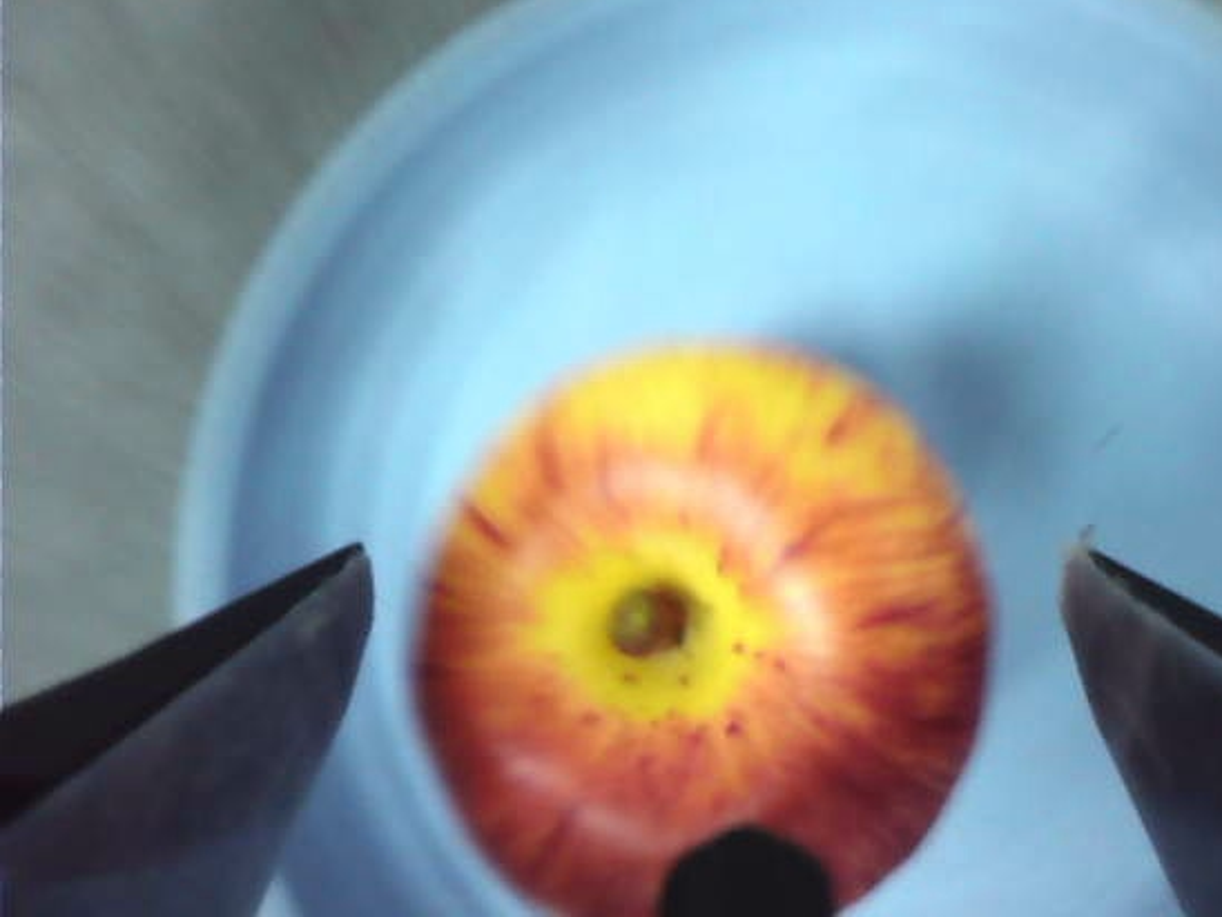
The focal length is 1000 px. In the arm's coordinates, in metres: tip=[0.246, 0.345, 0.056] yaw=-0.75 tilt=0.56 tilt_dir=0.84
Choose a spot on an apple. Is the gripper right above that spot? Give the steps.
Apple: at (699, 648)
Going straight down, the gripper lands at: (730, 572)
Gap right in the image ~ -0.003 m
Gap up in the image ~ -0.008 m
Image right, in the arm's axes = (cos(yaw), sin(yaw)) = (cos(-0.75), sin(-0.75)) = (0.732, -0.682)
Image up, in the arm's axes = (-sin(yaw), cos(yaw)) = (0.682, 0.732)
Move = gap right * image right + gap up * image up = -0.003 * (0.732, -0.682) + (-0.008) * (0.682, 0.732) = (-0.008, -0.004) m
New position = tip + move = (0.246, 0.345) + (-0.008, -0.004) = (0.238, 0.341) m
Length of the move = sqrt((-0.008)**2 + (-0.004)**2) = 0.009 m
Lined up (within 0.02 m)? 0.009 < 0.02, so yes
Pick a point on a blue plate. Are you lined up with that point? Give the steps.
Blue plate: at (980, 161)
Going straight down, the gripper lands at: (730, 572)
Gap right in the image ~ 0.044 m
Gap up in the image ~ 0.072 m
Image right, in the arm's axes = (cos(yaw), sin(yaw)) = (cos(-0.75), sin(-0.75)) = (0.732, -0.682)
Image up, in the arm's axes = (-sin(yaw), cos(yaw)) = (0.682, 0.732)
Move = gap right * image right + gap up * image up = 0.044 * (0.732, -0.682) + 0.072 * (0.682, 0.732) = (0.081, 0.023) m
New position = tip + move = (0.246, 0.345) + (0.081, 0.023) = (0.327, 0.368) m
Length of the move = sqrt(0.081**2 + 0.023**2) = 0.084 m
Lined up (within 0.02 m)? 0.084 >= 0.02, so no
